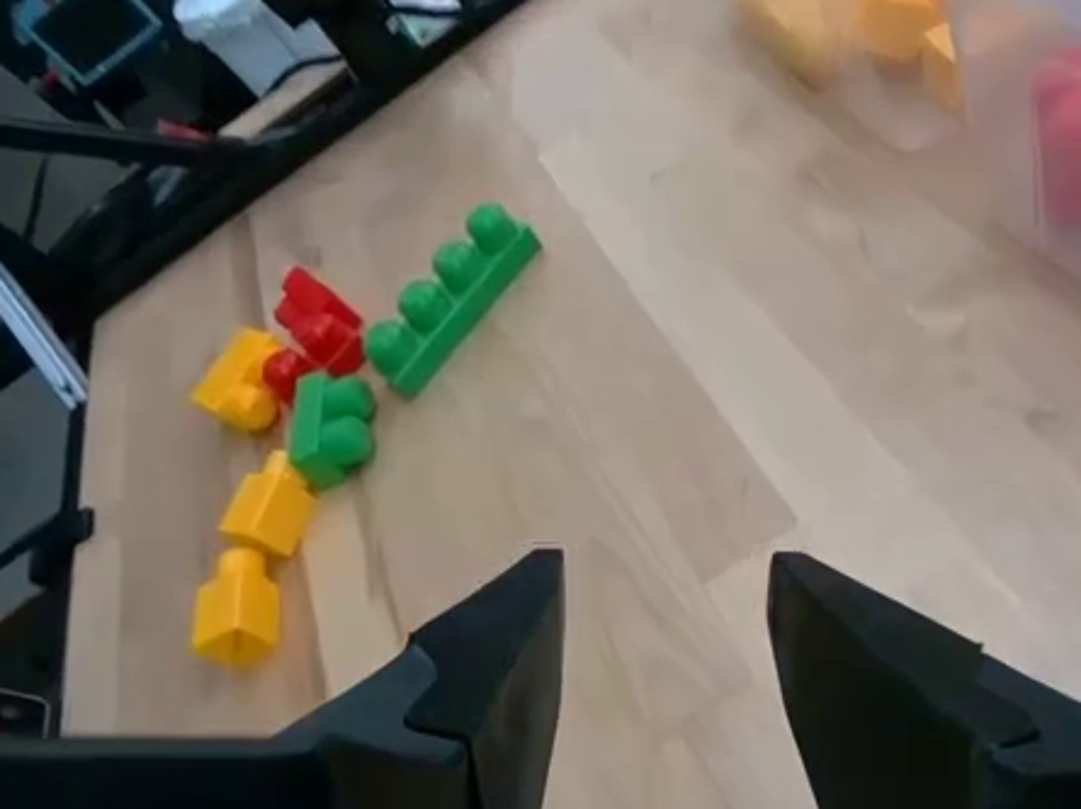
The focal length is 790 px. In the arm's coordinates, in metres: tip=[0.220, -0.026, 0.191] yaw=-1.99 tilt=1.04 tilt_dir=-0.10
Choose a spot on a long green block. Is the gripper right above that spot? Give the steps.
Long green block: pixel (455, 290)
Where the gripper would land: (913, 806)
Error right in the image ≈ -0.197 m
Error up in the image ≈ 0.292 m
Image right, in the arm's axes = (cos(yaw), sin(yaw)) = (cos(-1.99), sin(-1.99)) = (-0.407, -0.913)
Image up, in the arm's axes = (-sin(yaw), cos(yaw)) = (0.913, -0.407)
Move = error right * image right + error up * image up = -0.197 * (-0.407, -0.913) + 0.292 * (0.913, -0.407) = (0.347, 0.061) m
Goal = tip + move = (0.220, -0.026) + (0.347, 0.061) = (0.567, 0.035) m
Length of the move = sqrt(0.347^2 + 0.061^2) = 0.352 m
Lined up (within 0.02 m)? 0.352 >= 0.02, so no
